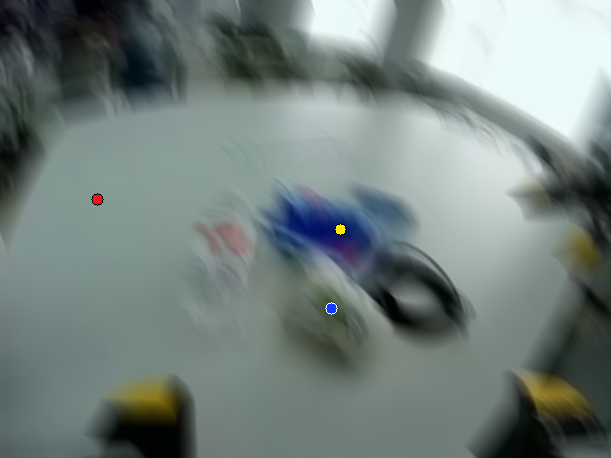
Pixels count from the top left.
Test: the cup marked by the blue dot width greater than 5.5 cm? yes
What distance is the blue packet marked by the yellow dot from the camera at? Depth: 36.5 cm.
